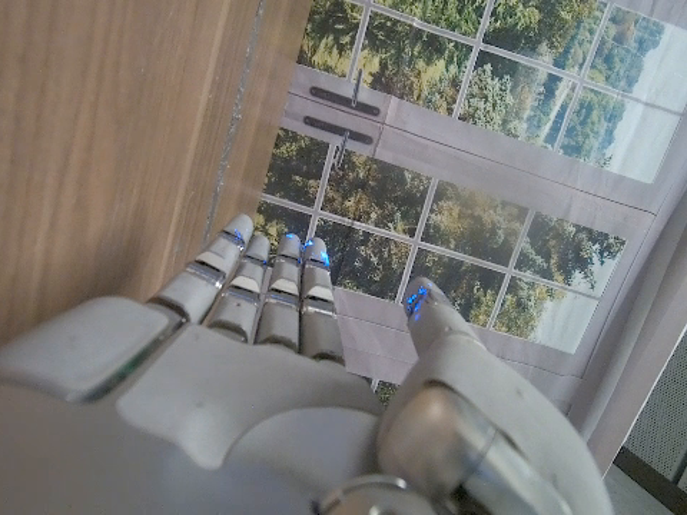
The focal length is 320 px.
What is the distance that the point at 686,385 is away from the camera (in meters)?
1.13

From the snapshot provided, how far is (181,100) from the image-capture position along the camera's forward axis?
20.1 cm

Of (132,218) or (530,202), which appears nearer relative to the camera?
(132,218)

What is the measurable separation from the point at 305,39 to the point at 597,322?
0.75 metres

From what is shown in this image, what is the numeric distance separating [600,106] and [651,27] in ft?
0.44

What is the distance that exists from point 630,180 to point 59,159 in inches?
32.39

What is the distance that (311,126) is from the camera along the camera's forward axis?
567 mm

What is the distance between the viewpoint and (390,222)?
60.6cm

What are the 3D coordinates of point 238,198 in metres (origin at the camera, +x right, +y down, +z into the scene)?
(-0.138, -0.071, 0.412)

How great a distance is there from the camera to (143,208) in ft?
0.62

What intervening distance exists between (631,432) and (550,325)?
39.42 inches

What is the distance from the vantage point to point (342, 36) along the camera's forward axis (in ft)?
1.81

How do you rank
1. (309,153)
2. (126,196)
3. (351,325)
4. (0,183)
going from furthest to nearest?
(351,325) → (309,153) → (126,196) → (0,183)

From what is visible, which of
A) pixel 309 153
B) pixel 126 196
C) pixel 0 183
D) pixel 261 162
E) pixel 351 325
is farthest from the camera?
pixel 351 325

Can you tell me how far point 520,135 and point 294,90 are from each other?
410 mm

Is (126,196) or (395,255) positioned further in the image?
(395,255)

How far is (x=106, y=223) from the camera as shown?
158mm

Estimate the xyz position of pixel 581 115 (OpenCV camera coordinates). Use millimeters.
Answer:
(424, -235, 602)

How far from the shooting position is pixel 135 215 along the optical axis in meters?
0.18

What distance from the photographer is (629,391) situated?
680 millimetres

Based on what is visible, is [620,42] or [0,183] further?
[620,42]

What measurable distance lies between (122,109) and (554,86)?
68.2cm

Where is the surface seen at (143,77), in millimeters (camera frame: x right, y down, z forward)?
(-100, -82, 157)
